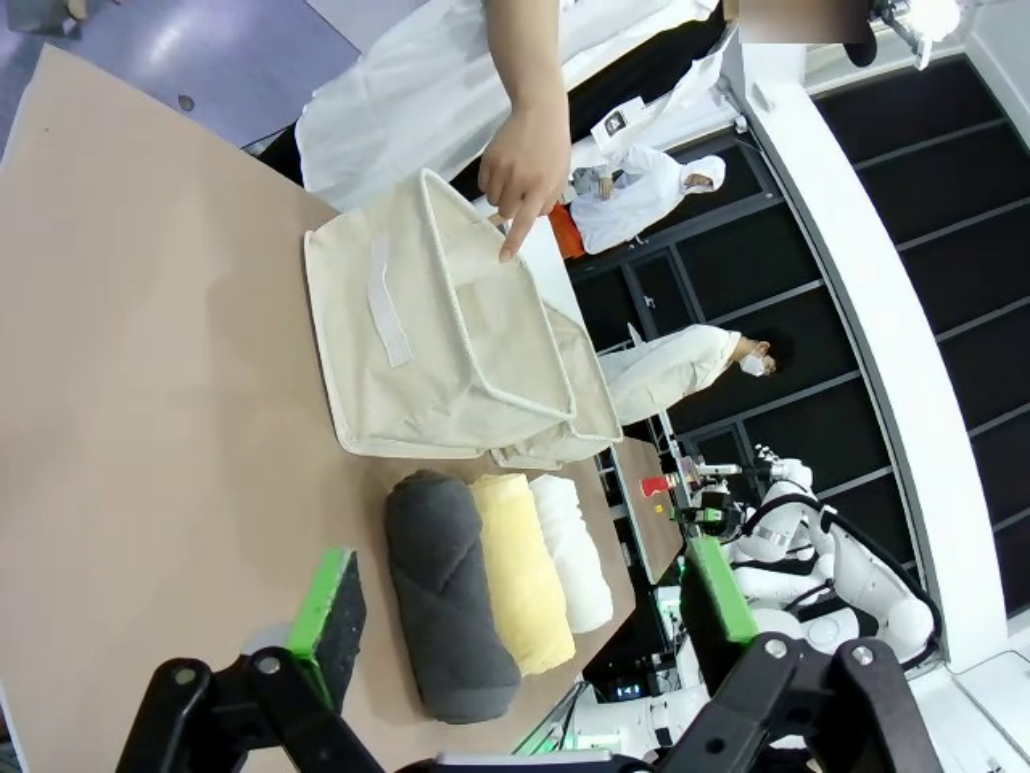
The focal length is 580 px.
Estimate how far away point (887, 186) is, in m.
3.469
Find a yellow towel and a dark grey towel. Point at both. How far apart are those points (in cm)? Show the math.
Yellow towel: pixel (527, 599), depth: about 56.8 cm
Dark grey towel: pixel (467, 675), depth: about 41.2 cm
Gap across the image: about 4.9 cm
Depth gap = 56.8 - 41.2 = 15.6 cm
Total distance = sqrt(gap across the image^2 + depth gap^2) = sqrt(4.9^2 + 15.6^2) = 16.4 cm
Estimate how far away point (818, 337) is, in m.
3.850
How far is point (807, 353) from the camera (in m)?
3.889
